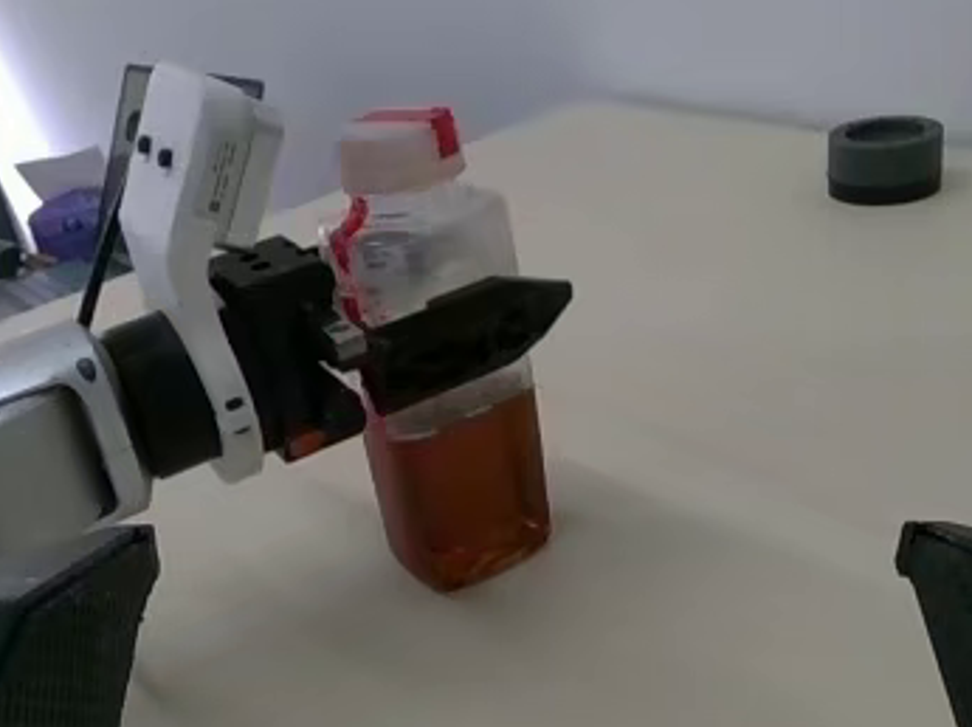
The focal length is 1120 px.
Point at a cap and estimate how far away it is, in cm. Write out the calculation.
Pixel: (395, 147)
Opposite edges: (339, 156), (459, 146)
Apparent size = √((459 − 339)² + (156 − 146)²) = 120 px
Actual size ≈ 3.6 cm
Distance from the camera = focal length × actual size ÷ apparent size = 1120 × 3.6 ÷ 120 = 33.6 cm
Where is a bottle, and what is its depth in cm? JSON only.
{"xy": [460, 457], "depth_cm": 35.5}
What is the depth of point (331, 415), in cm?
34.1
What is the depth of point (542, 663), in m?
0.34
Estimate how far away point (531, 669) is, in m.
0.34
